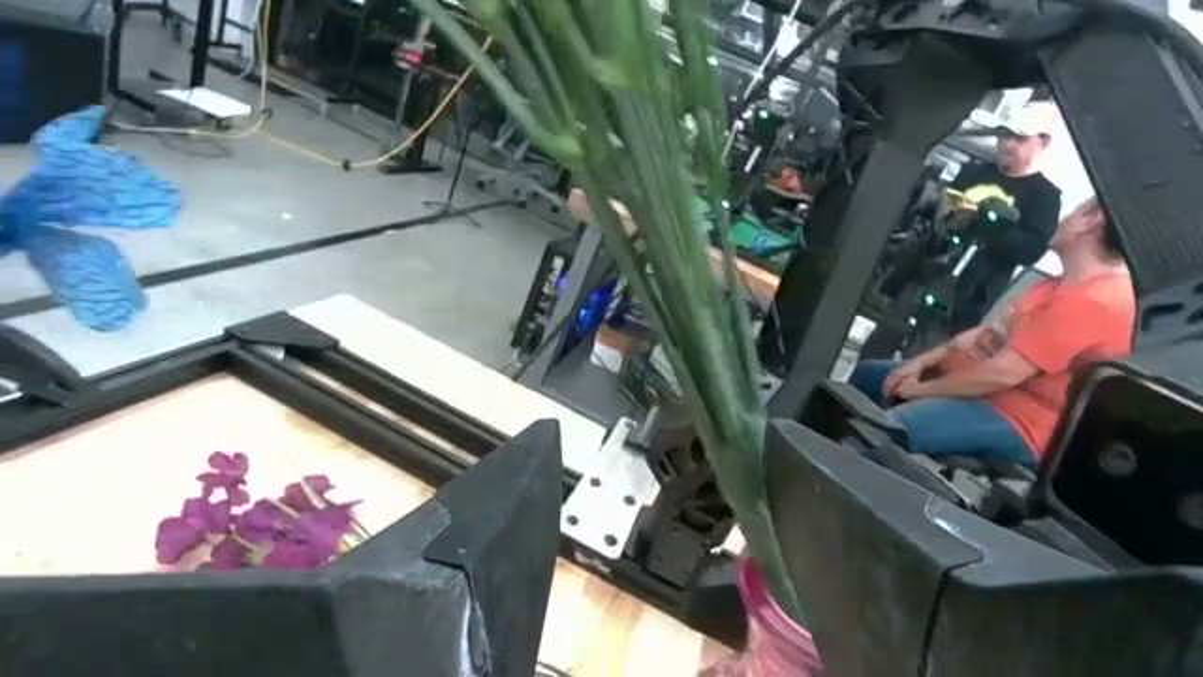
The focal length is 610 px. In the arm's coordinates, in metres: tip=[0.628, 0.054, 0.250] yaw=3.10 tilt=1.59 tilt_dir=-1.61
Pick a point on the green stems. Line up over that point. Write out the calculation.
Green stems: pixel (705, 358)
Going straight down, the gripper lands at: (664, 450)
Error right in the picture ≈ -0.001 m
Error up in the picture ≈ -0.002 m
Picture right, in the arm's axes = (cos(yaw), sin(yaw)) = (cos(3.10), sin(3.10)) = (-0.999, 0.042)
Picture up, in the arm's axes = (-sin(yaw), cos(yaw)) = (-0.042, -0.999)
Move = error right * picture right + error up * picture up = -0.001 * (-0.999, 0.042) + (-0.002) * (-0.042, -0.999) = (0.001, 0.002) m
Target = tip + move = (0.628, 0.054) + (0.001, 0.002) = (0.629, 0.056) m
Length of the move = sqrt(0.001^2 + 0.002^2) = 0.002 m
Lined up already (within 0.02 m)? 0.002 < 0.02, so yes
